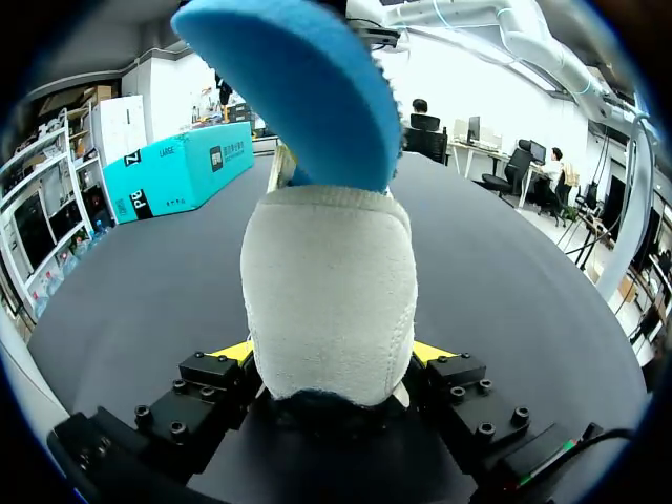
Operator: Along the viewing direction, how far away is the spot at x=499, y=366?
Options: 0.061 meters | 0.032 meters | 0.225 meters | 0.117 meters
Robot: 0.117 meters
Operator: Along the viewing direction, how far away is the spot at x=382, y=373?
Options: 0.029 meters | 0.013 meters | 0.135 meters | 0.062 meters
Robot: 0.062 meters
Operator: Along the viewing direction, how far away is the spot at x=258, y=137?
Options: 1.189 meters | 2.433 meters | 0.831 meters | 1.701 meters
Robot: 2.433 meters
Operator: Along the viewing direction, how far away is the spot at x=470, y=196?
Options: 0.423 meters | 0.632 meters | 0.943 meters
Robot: 0.423 meters
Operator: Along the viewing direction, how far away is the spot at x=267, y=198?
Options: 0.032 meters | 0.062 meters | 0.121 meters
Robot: 0.062 meters
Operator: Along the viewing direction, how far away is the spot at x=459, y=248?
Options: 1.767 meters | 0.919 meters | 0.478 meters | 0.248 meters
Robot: 0.248 meters
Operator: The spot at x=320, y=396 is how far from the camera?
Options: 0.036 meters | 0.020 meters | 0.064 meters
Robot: 0.064 meters
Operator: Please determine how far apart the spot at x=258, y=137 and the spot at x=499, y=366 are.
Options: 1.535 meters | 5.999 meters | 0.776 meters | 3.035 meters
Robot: 3.035 meters
